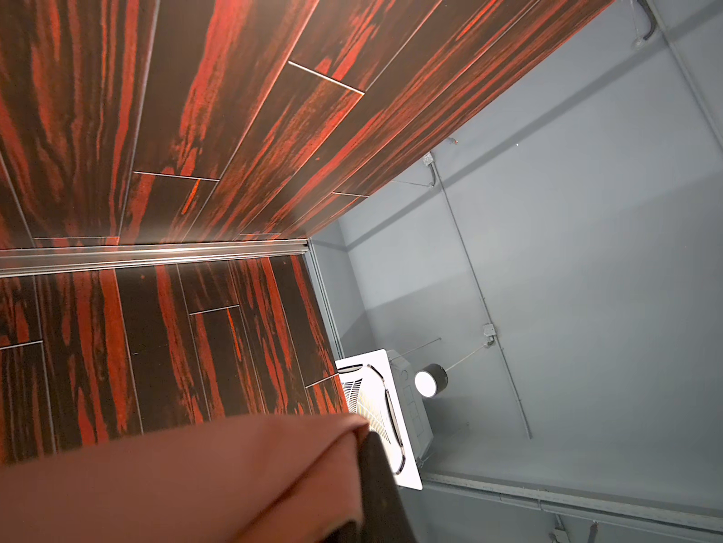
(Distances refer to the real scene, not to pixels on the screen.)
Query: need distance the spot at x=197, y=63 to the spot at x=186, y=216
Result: Looks like 32.9 centimetres.
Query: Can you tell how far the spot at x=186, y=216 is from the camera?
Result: Depth: 55.4 centimetres.
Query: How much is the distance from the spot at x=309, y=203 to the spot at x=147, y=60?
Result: roughly 39.3 centimetres
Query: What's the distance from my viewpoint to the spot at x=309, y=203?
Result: Somewhere near 65.3 centimetres.
